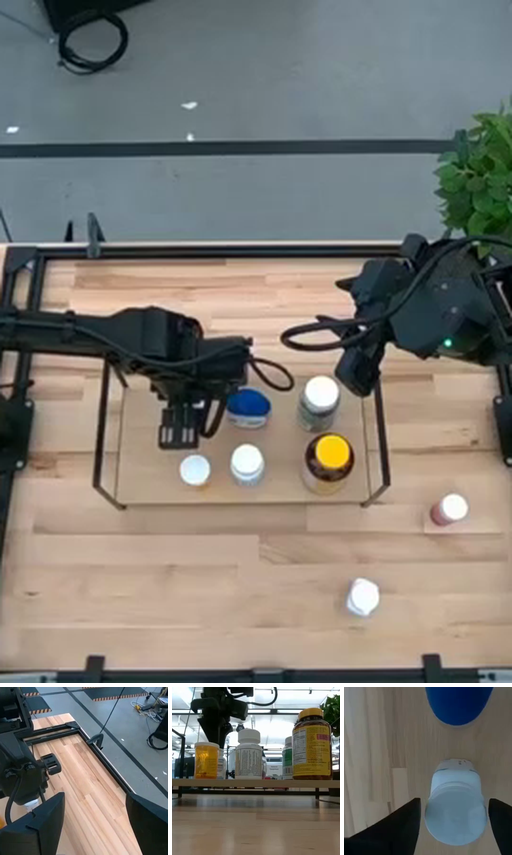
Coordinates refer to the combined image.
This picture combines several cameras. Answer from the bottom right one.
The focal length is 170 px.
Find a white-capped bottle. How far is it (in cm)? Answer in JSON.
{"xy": [456, 809], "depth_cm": 10.0}
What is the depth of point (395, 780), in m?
0.235
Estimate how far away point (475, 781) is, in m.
0.120
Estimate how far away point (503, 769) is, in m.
0.175
